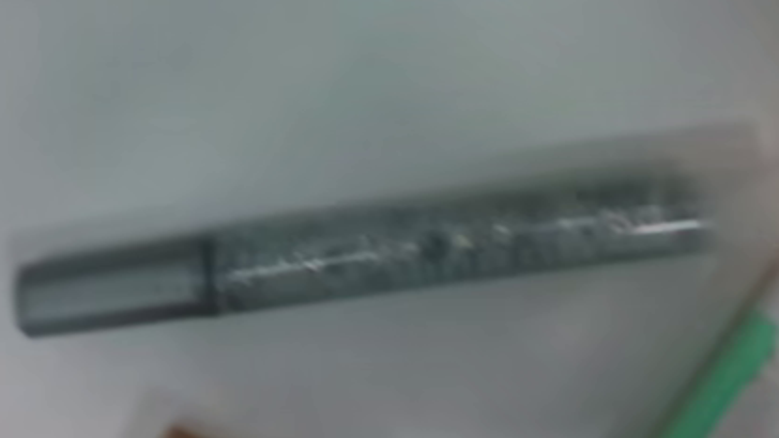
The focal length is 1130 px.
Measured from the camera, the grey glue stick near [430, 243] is one hundred eighty-seven millimetres away.
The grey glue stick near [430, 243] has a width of fifteen millimetres.
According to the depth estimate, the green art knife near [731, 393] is one hundred eighty-three millimetres from the camera.
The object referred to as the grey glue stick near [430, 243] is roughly one hundred sixteen millimetres long.
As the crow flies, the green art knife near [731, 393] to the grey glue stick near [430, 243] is fifty-three millimetres.
